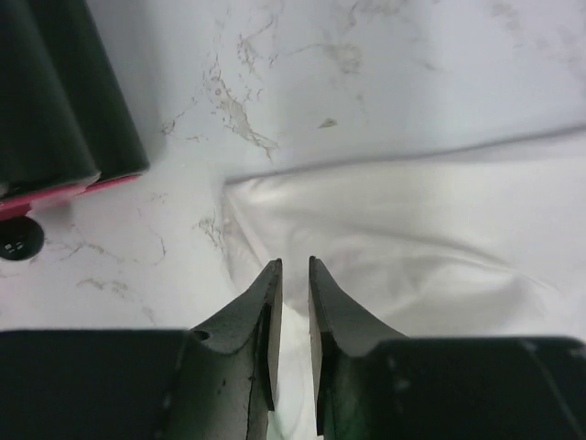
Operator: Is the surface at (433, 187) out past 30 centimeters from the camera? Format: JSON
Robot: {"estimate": false}
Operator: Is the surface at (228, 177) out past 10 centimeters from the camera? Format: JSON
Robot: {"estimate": true}
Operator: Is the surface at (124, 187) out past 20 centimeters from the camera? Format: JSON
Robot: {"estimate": true}
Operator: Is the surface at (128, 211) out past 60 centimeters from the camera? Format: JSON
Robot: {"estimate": false}
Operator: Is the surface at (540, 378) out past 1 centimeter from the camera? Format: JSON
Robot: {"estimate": true}
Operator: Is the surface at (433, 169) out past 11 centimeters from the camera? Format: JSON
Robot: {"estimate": true}
